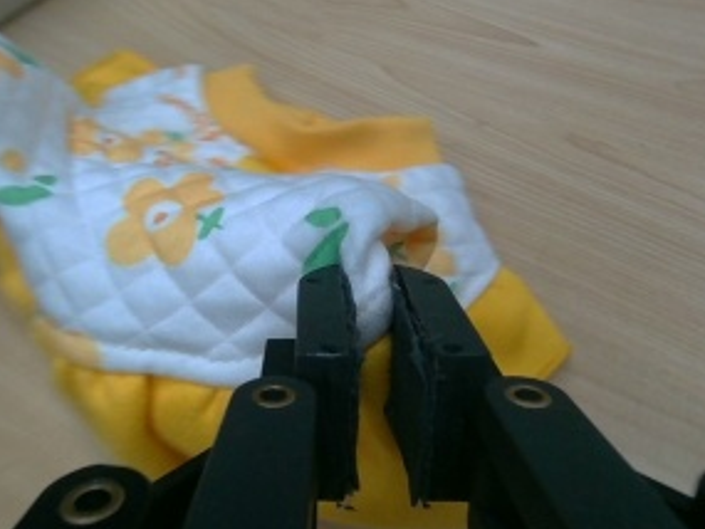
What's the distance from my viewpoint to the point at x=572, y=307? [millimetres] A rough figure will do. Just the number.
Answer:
186
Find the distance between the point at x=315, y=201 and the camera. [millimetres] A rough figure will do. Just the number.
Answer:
127
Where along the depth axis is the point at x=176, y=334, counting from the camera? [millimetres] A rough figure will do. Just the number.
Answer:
115
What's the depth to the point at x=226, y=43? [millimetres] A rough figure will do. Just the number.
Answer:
278
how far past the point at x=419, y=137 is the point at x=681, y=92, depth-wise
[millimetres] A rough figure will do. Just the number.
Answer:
44
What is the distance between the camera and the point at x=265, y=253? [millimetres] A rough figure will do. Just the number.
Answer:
116
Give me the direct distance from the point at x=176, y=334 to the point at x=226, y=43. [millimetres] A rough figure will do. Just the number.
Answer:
210
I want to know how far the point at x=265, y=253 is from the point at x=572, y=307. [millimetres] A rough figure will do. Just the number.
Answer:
118
